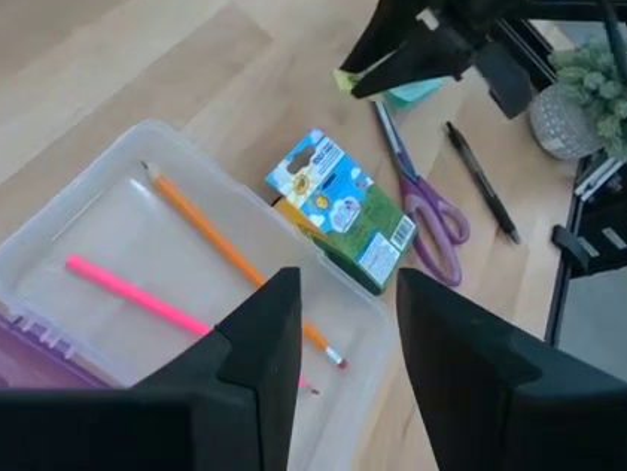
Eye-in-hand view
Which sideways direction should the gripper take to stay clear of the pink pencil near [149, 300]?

Right.

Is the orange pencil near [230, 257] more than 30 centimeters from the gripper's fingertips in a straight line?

Nope.

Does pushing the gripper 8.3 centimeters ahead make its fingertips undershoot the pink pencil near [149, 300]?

Yep.

